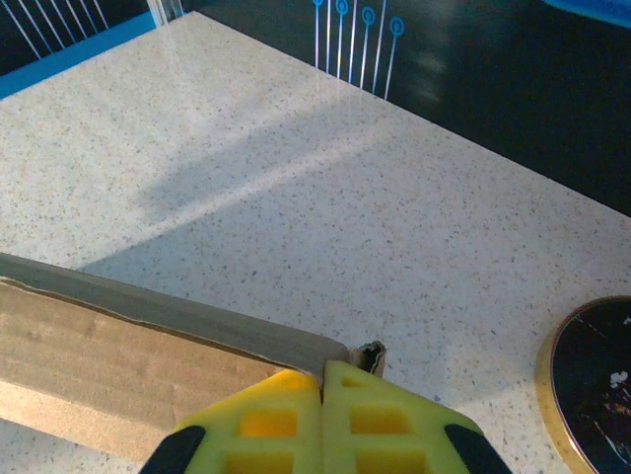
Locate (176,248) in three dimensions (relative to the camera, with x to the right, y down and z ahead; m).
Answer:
(-0.125, 0.007, 0.344)

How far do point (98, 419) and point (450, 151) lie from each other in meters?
0.388

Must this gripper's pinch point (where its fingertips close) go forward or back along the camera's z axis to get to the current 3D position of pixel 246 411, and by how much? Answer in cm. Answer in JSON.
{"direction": "back", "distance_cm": 2.3}

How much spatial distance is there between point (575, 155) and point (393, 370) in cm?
26.1

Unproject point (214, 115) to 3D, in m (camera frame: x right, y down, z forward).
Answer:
(-0.121, -0.148, 0.454)

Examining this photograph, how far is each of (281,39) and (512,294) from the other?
43.2cm

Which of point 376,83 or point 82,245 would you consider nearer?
point 82,245

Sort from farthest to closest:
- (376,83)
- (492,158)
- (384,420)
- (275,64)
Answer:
1. (275,64)
2. (376,83)
3. (492,158)
4. (384,420)

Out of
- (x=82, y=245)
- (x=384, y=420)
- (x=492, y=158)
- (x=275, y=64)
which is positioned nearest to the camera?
(x=384, y=420)

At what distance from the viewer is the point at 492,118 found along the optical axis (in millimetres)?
384

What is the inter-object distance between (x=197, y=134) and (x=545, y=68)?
0.348 metres

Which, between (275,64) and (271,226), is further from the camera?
(275,64)

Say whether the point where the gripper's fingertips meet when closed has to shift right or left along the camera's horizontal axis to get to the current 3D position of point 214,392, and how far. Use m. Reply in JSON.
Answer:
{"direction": "left", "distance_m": 0.028}

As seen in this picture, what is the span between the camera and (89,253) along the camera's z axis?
34.4cm

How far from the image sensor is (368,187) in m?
0.381

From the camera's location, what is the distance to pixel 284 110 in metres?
0.455

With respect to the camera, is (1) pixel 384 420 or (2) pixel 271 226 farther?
(2) pixel 271 226

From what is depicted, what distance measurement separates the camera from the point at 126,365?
105 millimetres

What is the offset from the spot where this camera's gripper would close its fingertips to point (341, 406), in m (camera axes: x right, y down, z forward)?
(0.003, -0.005, -0.023)

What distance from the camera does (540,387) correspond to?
0.857 feet

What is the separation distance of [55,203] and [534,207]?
0.464 metres

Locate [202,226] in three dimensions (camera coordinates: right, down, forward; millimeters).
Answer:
(-106, -13, 358)

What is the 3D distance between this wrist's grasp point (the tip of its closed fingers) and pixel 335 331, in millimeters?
206

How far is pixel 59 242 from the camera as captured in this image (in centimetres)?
35.1

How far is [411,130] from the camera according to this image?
0.428 m

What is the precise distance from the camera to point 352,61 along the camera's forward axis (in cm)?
46.1

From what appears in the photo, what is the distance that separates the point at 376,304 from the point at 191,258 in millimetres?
163
